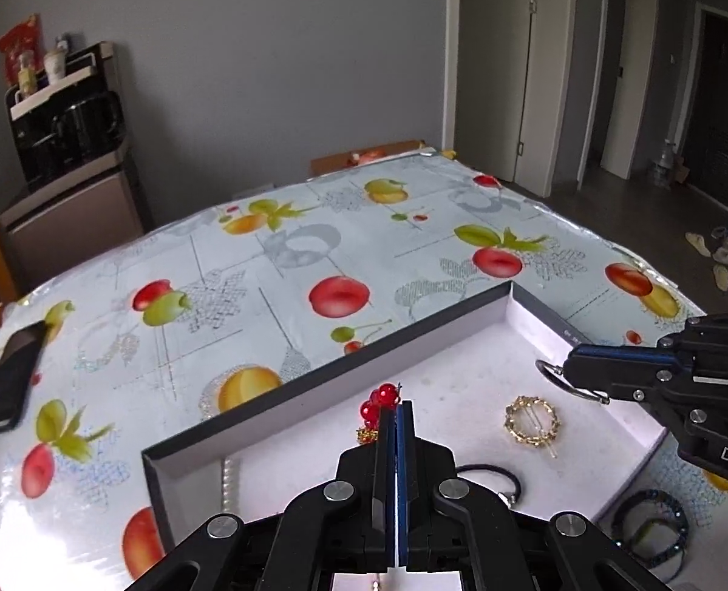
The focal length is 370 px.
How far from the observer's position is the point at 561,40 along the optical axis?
153.4cm

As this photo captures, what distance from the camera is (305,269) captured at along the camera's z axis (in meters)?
0.379

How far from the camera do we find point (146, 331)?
0.324m

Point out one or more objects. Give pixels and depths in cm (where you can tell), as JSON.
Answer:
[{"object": "pearl strand", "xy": [227, 482]}, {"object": "dark beaded bracelet", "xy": [649, 534]}, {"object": "black hair tie", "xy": [489, 473]}, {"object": "white floor", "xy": [458, 399], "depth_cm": 24.3}, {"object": "gold round clip", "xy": [532, 420], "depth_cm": 21.9}, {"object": "thin metal hoop", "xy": [549, 373]}]

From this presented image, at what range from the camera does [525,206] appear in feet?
1.532

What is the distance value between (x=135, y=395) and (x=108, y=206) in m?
0.778

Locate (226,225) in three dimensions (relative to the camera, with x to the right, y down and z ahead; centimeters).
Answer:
(-18.4, -9.5, 47.1)

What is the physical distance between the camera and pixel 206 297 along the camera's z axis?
0.356 metres

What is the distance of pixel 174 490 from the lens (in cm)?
19.7

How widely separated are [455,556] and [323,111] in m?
1.457

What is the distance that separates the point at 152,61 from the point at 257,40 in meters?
0.360

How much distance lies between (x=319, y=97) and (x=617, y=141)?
265.3 centimetres

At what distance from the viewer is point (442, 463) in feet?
0.297

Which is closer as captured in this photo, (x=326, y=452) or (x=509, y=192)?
(x=326, y=452)

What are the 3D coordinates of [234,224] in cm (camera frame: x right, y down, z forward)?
(-17.3, -9.5, 47.0)

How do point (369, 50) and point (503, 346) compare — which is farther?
point (369, 50)

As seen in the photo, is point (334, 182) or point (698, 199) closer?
point (334, 182)

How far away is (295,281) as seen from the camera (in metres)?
0.363
